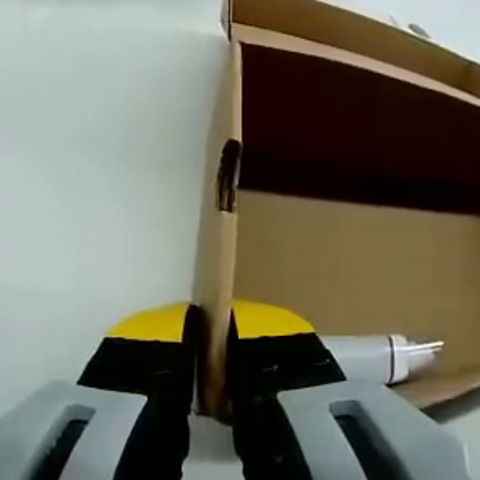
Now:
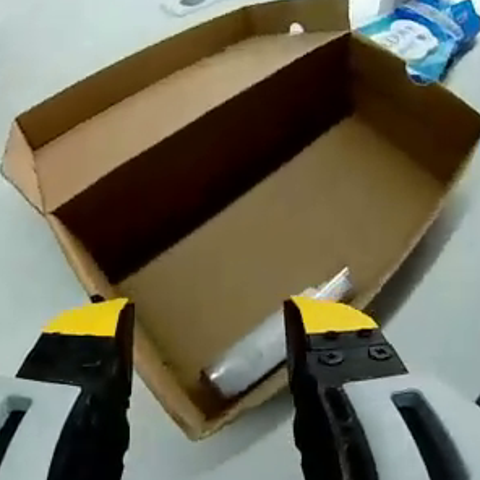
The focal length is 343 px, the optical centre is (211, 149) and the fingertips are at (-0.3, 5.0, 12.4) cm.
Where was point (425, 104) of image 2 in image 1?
out of view
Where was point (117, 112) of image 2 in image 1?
[319, 47]
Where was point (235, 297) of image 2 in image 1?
[322, 284]
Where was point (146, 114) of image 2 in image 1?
[351, 58]
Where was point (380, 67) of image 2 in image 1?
out of view
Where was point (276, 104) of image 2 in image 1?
[462, 146]
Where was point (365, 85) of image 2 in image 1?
out of view
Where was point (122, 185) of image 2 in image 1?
[305, 84]
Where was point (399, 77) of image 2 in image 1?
out of view
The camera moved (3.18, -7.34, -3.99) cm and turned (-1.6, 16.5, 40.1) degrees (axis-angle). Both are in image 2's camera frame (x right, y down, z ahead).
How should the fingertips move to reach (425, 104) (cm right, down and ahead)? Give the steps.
Match in image 1: out of view, so can't triangulate
Depth ≈ 25.3 cm
Right of the camera ≈ 18.6 cm
Down from the camera ≈ -3.9 cm
Offset = (right, down, depth) − fingertips = (18.6, -3.9, 25.3) − (-0.3, 5.0, 12.4) = (18.9, -8.9, 12.9) cm
Would the fingertips close on that exact spot? no
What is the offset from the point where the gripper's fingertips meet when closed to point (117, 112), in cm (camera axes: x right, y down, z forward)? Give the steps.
Match in image 1: (319, 47)
Lens distortion: too large to triangulate
Depth ≈ 31.5 cm
Right of the camera ≈ -8.9 cm
Down from the camera ≈ -3.5 cm
Offset = (right, down, depth) − fingertips = (-8.9, -3.5, 31.5) − (-0.3, 5.0, 12.4) = (-8.6, -8.5, 19.1) cm
Would the fingertips close on that exact spot? no
